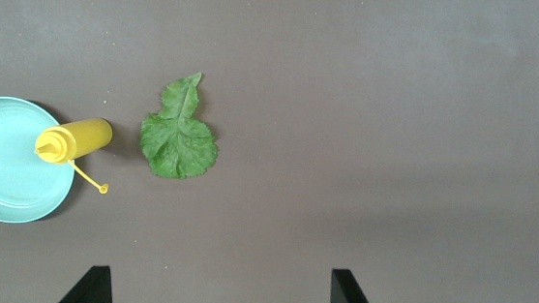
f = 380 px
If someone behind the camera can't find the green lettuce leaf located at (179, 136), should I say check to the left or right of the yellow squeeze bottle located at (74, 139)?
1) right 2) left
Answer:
1
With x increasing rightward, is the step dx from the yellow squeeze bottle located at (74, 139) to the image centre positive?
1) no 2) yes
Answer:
2
